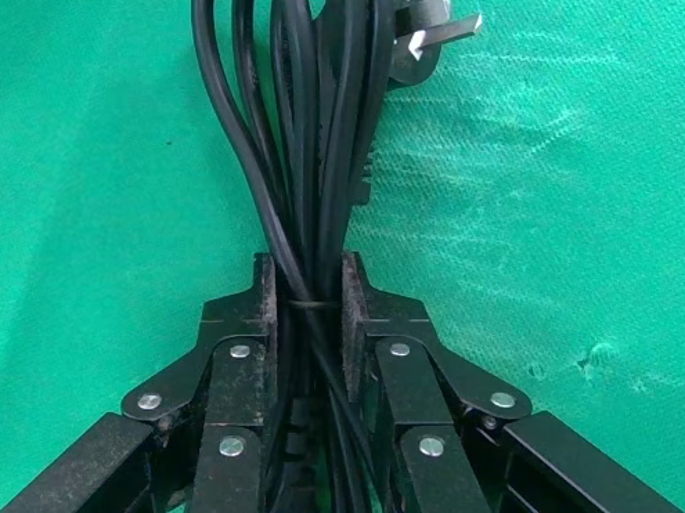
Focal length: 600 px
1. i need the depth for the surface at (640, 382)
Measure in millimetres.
Around 170 millimetres
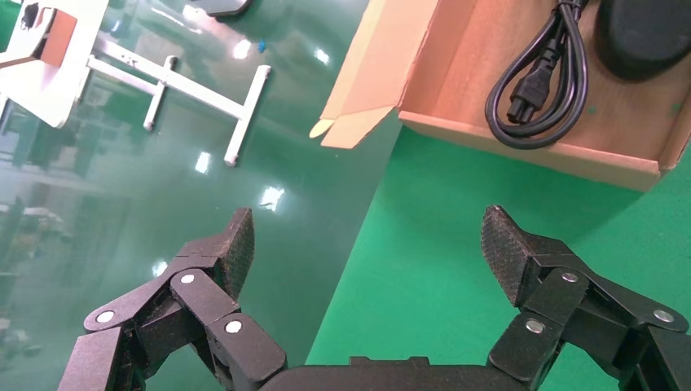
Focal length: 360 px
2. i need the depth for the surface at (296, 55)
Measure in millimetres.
Around 1607 millimetres
